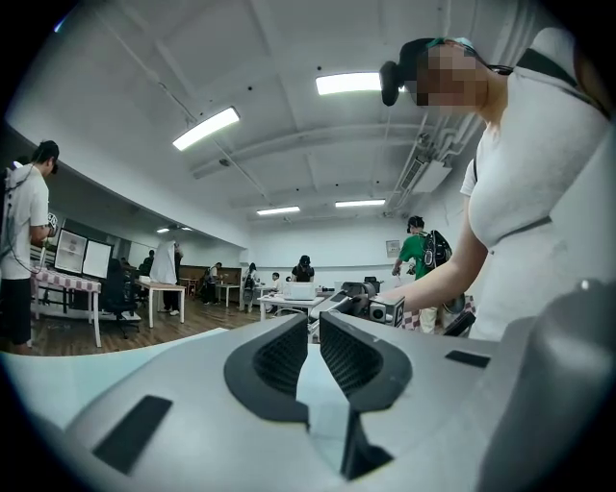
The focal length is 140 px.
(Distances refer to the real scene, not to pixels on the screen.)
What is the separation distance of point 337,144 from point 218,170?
2.635m

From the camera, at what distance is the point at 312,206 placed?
4.615 metres

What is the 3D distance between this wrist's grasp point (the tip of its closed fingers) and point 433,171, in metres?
3.456

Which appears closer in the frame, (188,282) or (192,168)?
(192,168)

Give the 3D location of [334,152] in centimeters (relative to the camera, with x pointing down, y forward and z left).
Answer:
(-192.3, 274.8, -50.2)

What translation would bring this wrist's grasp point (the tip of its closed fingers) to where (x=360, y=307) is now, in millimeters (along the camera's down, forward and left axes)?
(66, 140, -85)

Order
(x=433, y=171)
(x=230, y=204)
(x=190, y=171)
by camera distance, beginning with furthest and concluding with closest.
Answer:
(x=230, y=204) > (x=190, y=171) > (x=433, y=171)

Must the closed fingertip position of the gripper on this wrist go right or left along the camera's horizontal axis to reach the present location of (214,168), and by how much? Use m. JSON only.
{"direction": "left", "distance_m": 2.256}

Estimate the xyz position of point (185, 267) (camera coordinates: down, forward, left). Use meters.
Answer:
(0.997, 4.837, 5.129)

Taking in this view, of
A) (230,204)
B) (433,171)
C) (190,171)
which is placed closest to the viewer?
(433,171)

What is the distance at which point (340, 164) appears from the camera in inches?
121.24

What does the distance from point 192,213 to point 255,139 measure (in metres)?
2.308

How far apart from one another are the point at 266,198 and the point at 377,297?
4136 mm

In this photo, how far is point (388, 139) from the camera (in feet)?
7.084

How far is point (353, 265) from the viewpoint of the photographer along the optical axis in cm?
463.1

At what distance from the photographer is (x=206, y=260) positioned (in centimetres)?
486.2

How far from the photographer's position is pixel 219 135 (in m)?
2.132

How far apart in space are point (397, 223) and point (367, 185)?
204.4 cm

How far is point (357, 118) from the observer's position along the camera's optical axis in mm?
2008

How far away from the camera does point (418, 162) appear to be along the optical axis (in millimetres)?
2143

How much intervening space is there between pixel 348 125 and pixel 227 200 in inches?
154.46

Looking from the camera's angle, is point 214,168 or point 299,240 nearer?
point 214,168

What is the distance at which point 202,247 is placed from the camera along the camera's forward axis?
4.998 metres

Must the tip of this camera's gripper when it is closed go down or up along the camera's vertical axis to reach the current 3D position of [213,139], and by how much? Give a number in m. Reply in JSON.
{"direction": "up", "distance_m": 1.798}

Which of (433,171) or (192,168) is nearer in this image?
(433,171)

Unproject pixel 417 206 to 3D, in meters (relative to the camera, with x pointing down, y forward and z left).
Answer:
(-1.180, 3.918, -3.362)

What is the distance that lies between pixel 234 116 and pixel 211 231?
3.178 meters
